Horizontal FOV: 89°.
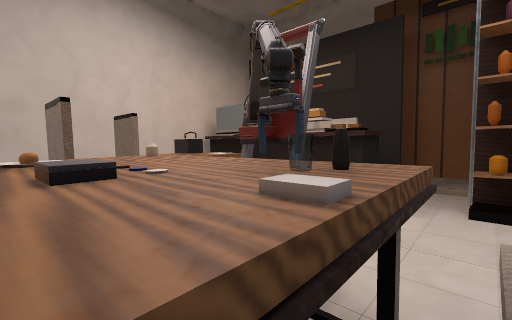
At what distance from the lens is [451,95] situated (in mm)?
3741

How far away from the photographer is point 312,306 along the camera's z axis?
0.784 ft

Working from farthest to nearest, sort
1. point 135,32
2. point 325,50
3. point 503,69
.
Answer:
point 325,50, point 135,32, point 503,69

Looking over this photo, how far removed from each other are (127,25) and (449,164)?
528.6 centimetres

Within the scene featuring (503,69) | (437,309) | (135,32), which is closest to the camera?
(437,309)

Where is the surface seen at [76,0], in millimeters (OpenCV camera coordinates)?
(-2431, -2160, 3515)

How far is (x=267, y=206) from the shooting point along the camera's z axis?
340 millimetres

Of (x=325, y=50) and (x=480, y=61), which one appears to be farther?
(x=325, y=50)

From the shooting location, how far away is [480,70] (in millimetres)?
2930

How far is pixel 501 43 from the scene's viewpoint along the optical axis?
2.802m

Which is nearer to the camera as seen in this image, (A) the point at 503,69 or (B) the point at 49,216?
(B) the point at 49,216

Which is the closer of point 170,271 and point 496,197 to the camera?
point 170,271

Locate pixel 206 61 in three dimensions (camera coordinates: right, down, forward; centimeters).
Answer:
(-97.9, -194.8, 513.4)

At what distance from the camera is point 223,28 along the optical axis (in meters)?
5.423

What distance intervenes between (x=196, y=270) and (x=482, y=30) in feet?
12.127

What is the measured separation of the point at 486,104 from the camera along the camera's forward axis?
114.76 inches

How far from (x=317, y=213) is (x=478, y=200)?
372.1 centimetres

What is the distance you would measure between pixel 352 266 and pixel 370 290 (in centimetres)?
141.6

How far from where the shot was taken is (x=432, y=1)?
3772mm

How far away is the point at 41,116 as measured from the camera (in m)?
3.287

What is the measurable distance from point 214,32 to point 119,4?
182.5 centimetres

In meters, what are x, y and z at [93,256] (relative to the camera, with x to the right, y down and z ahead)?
(-0.124, 0.074, 0.199)

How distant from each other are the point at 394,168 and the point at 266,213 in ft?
1.905
